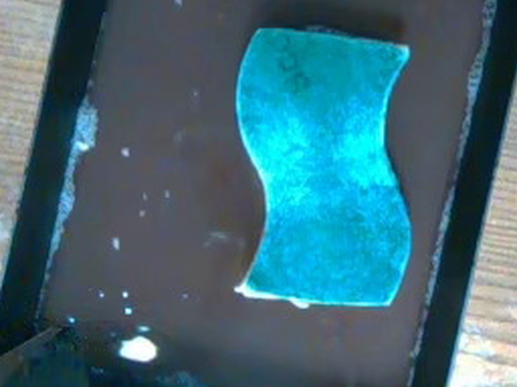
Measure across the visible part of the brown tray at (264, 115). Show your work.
Actual size ~ 19.7 cm
Edge pixels: (49, 69), (495, 166)
Size in pixels = sqrt((495 - 49)**2 + (166 - 69)**2) = 456 px
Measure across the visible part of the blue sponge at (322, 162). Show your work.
Actual size ~ 12.6 cm
Edge pixels: (321, 30), (324, 304)
Size in pixels = sqrt((324 - 321)**2 + (304 - 30)**2) = 274 px
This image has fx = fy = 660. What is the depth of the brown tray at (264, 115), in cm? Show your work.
Depth = focal length * actual size / size in pixels = 660 * 19.7 / 456 = 28.5 cm
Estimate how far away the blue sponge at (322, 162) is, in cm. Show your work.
Depth = focal length * actual size / size in pixels = 660 * 12.6 / 274 = 30.4 cm
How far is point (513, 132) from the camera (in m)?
0.32
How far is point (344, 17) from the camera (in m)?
0.31
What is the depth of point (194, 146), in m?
0.30
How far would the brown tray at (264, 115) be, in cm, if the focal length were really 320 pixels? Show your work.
Depth = focal length * actual size / size in pixels = 320 * 19.7 / 456 = 13.8 cm
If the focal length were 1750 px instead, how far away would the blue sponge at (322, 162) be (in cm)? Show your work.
Depth = focal length * actual size / size in pixels = 1750 * 12.6 / 274 = 80.5 cm
